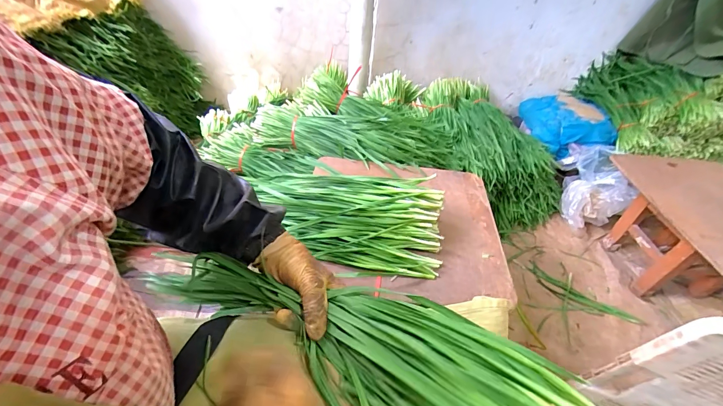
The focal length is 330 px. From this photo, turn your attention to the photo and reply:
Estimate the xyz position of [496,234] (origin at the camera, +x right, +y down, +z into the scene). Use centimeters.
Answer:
(27.0, 6.4, 66.1)

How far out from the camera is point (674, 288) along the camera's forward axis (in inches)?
41.41

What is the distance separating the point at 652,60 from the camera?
1.273m

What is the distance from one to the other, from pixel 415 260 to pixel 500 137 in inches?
28.98

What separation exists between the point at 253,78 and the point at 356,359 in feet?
3.966

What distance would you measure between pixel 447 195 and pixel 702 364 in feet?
1.555

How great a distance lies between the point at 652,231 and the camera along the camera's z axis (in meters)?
1.194

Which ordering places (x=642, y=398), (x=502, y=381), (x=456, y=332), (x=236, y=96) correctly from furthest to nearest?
(x=236, y=96), (x=642, y=398), (x=456, y=332), (x=502, y=381)

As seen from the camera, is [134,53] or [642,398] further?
[134,53]

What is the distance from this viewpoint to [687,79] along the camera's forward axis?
1.195 m

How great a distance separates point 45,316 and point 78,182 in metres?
0.066

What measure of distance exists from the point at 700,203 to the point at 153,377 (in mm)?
1233

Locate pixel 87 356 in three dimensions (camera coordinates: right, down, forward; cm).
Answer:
(-13.3, 7.4, 16.0)

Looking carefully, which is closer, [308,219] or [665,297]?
[308,219]

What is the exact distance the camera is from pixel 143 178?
1.004ft

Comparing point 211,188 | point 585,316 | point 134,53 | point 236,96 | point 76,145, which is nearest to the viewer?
point 76,145

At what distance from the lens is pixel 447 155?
1017mm

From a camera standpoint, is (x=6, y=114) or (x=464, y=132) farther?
(x=464, y=132)

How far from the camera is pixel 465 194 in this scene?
72.9 centimetres

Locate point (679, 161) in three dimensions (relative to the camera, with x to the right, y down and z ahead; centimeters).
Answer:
(101.6, -13.1, 105.7)

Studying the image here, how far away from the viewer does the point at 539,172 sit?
1.120m

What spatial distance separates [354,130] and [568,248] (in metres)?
0.849

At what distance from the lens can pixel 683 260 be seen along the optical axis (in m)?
0.895
